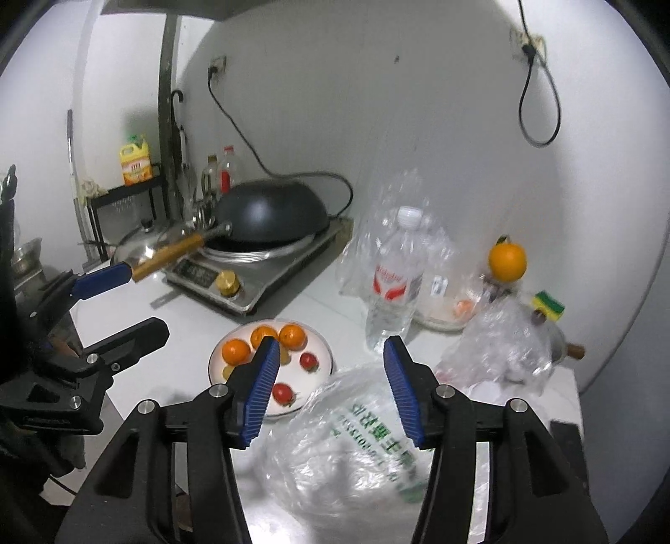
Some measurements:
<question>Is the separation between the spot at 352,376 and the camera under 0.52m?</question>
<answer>Yes</answer>
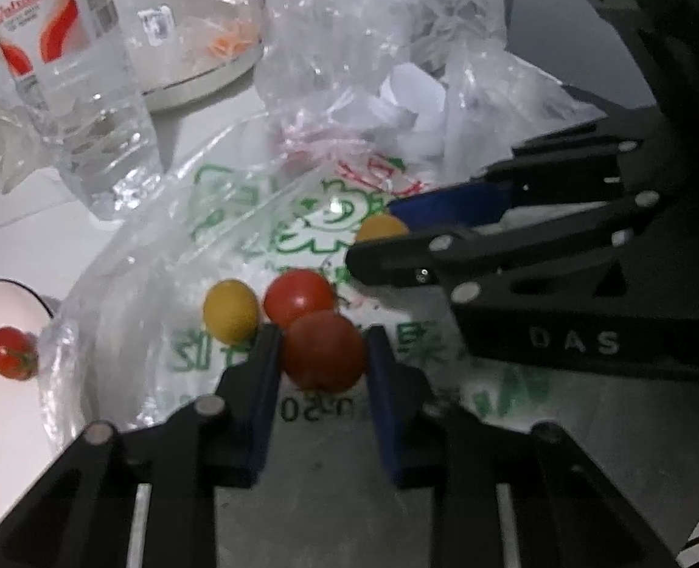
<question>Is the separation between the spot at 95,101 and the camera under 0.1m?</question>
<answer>No</answer>
